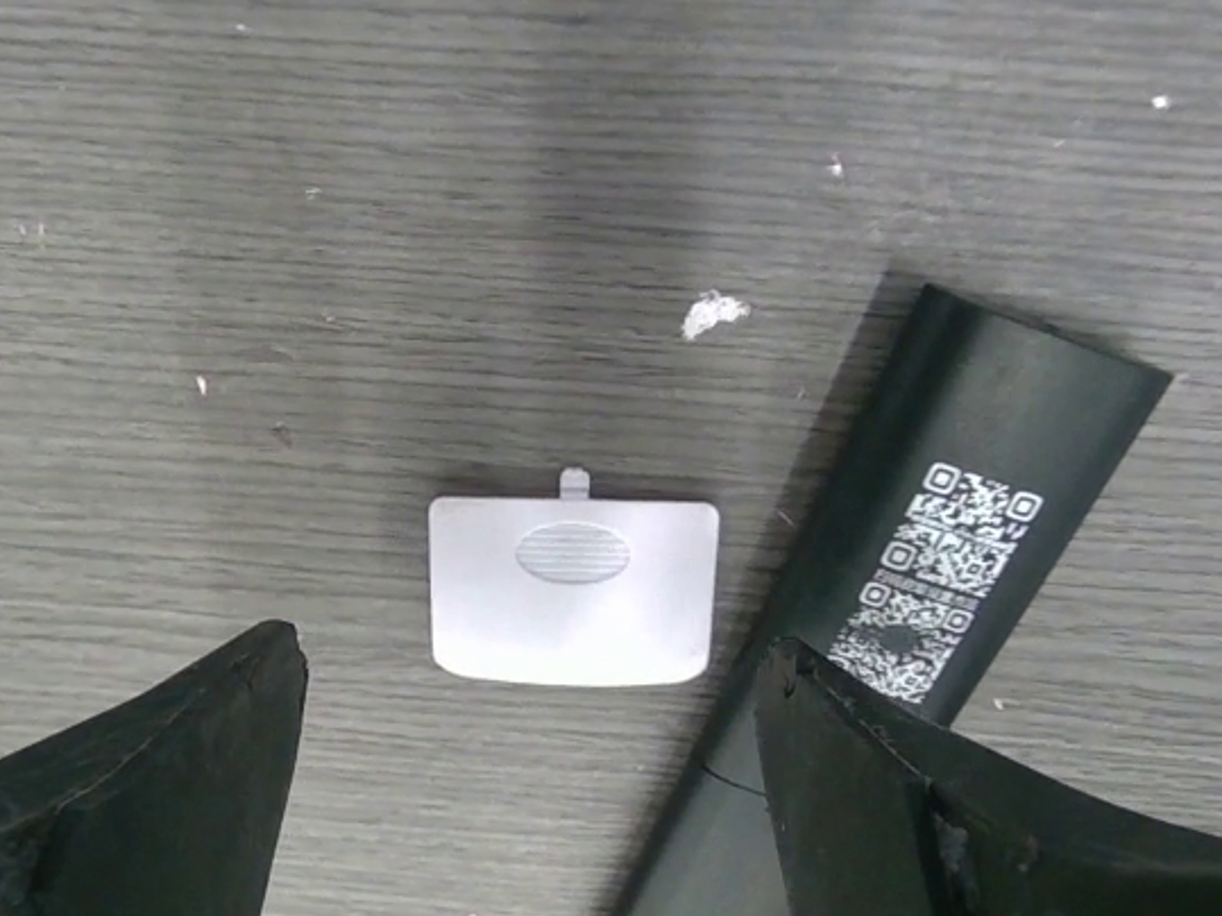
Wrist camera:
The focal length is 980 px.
A grasp on the loose white battery cover requires a jaw opening of about 4.9 cm.
The black remote @ column 905, row 615 and the loose white battery cover @ column 574, row 590 are 5.5 cm apart.
